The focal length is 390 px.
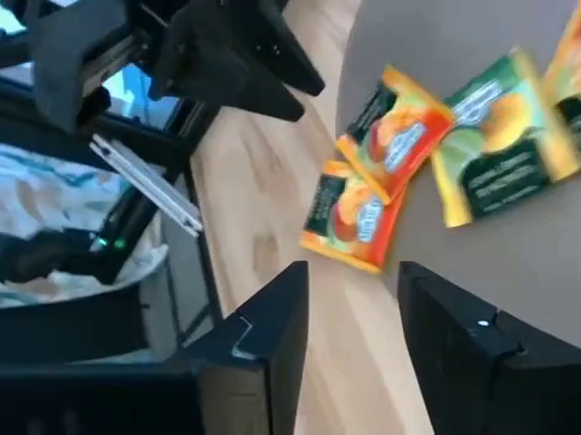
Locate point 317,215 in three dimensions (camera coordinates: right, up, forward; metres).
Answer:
(0.020, 0.001, 0.286)

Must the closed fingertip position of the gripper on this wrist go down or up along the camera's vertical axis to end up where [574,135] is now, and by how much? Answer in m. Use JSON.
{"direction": "up", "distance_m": 0.054}

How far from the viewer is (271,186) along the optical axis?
0.350m

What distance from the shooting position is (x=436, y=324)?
0.259ft

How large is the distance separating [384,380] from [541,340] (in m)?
0.172

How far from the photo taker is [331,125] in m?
0.301

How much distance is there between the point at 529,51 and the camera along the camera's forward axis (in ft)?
0.612

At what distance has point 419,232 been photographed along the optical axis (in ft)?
0.717

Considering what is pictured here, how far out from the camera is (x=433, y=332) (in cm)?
8.1

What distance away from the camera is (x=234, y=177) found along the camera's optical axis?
0.409 meters

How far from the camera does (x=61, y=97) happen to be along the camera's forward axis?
15.8 centimetres

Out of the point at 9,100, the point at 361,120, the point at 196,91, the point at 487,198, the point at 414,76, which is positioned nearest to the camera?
the point at 487,198

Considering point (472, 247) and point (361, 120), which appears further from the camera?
point (361, 120)

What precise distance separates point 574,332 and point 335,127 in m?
0.204

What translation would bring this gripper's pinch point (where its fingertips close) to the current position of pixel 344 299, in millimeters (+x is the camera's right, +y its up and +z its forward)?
(16, -35, 147)

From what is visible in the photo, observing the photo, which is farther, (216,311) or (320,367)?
(216,311)

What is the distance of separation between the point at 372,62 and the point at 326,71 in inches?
2.05

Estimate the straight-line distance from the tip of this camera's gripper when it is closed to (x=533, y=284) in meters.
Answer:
0.105

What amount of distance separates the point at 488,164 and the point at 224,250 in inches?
10.58

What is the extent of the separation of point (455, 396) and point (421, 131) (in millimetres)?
182

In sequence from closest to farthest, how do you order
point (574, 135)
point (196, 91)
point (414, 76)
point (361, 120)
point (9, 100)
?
point (574, 135), point (196, 91), point (414, 76), point (361, 120), point (9, 100)

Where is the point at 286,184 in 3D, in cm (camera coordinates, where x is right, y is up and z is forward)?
(-0.3, 2.8, 33.4)

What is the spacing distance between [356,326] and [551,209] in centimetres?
12.9

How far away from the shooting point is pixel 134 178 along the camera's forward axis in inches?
17.46

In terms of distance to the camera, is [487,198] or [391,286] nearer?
[487,198]

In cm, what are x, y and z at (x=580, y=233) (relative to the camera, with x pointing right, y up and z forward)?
(12.1, -0.7, 15.4)

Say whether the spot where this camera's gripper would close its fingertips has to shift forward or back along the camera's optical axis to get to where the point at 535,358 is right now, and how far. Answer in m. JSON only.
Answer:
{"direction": "back", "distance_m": 0.052}
